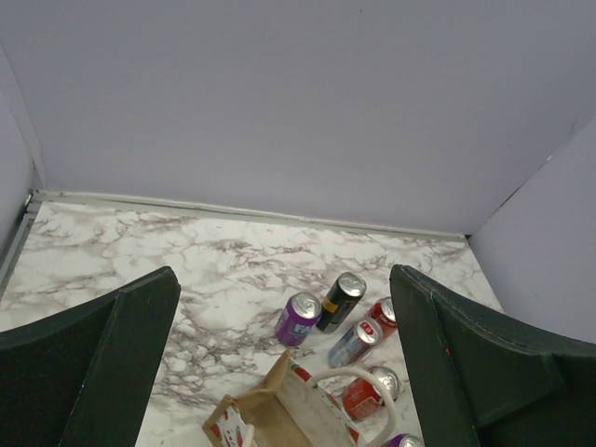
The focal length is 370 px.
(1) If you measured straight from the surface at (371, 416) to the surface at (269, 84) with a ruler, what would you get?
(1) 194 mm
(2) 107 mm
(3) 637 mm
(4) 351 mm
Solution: (3) 637 mm
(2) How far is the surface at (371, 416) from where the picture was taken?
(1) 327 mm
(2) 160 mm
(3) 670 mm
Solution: (3) 670 mm
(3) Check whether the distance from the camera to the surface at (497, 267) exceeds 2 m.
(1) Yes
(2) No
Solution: (2) No
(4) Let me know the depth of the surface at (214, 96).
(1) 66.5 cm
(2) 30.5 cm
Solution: (1) 66.5 cm
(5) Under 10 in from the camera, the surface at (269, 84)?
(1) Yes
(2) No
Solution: (2) No
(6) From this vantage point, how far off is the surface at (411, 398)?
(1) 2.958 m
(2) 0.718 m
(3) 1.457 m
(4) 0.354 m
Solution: (2) 0.718 m
